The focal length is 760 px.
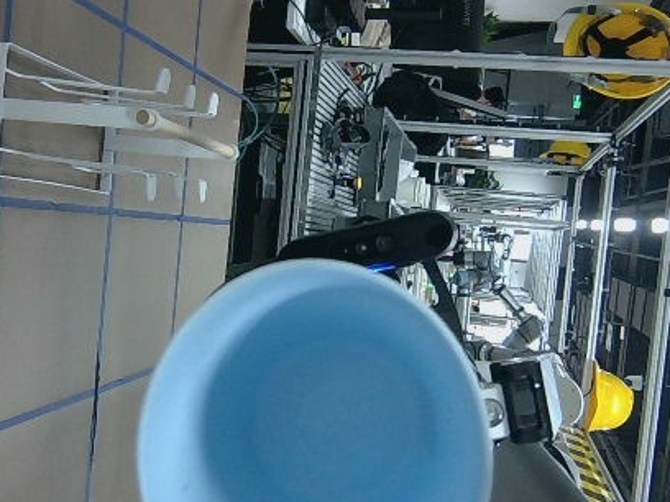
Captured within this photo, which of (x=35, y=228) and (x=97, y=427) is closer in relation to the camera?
(x=35, y=228)

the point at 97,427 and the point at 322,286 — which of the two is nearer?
the point at 322,286

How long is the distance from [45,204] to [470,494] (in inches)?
29.44

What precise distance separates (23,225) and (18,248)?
2.6cm

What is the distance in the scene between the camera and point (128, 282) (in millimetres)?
1068

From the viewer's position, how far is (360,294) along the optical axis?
0.721 feet

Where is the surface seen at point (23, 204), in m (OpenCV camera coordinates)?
(-0.335, -0.050, 0.813)

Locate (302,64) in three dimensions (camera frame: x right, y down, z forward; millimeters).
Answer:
(-85, -493, 2032)

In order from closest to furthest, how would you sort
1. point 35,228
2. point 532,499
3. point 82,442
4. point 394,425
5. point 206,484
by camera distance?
point 206,484 → point 394,425 → point 532,499 → point 35,228 → point 82,442

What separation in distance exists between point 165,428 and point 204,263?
116.5 cm

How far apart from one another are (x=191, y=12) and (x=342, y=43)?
1.243 meters

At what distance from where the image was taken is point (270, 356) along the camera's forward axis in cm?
23.6

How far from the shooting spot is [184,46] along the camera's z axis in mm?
1182

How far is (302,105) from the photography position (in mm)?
2028

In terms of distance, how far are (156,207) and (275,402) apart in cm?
94.0

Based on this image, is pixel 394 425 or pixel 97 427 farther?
pixel 97 427

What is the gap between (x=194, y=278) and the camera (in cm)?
131.3

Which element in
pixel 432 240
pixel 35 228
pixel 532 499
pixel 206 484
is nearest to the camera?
pixel 206 484

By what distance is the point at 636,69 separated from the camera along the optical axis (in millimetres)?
1832

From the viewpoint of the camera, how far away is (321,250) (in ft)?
1.206

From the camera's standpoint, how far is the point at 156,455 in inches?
7.72

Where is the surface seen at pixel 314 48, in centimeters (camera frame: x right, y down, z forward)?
(-5.5, -53.9, 204.4)

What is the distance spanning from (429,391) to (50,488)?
0.821m
